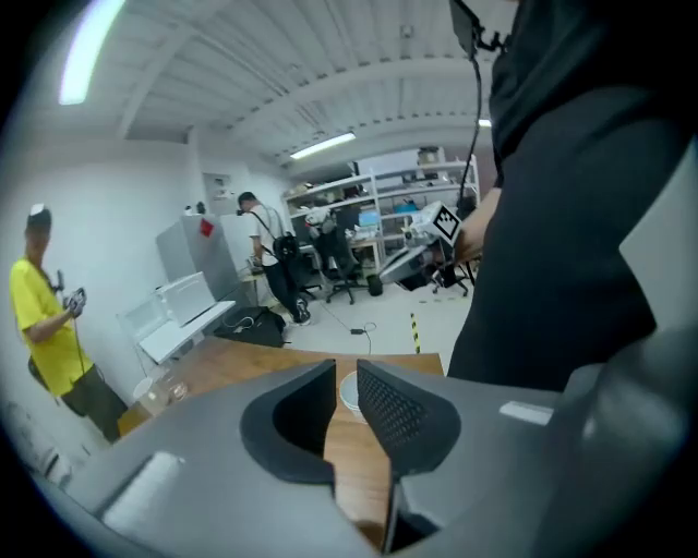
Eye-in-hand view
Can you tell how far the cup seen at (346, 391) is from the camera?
10.0 inches
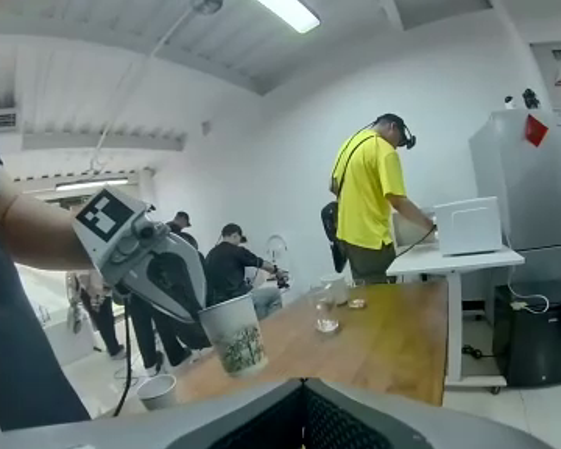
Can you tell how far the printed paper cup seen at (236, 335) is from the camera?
9.8 inches
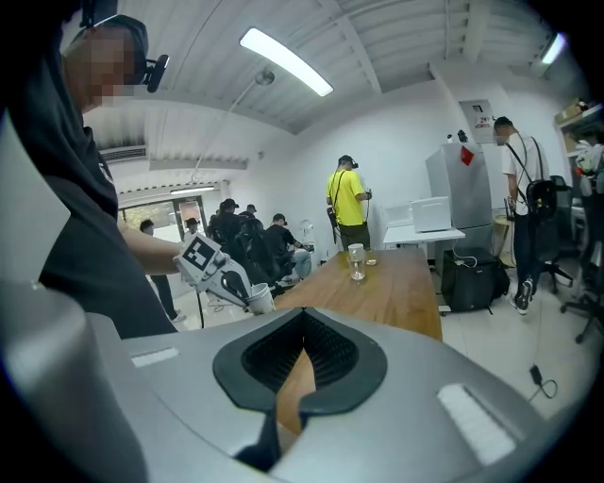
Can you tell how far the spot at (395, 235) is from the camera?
43.7 inches
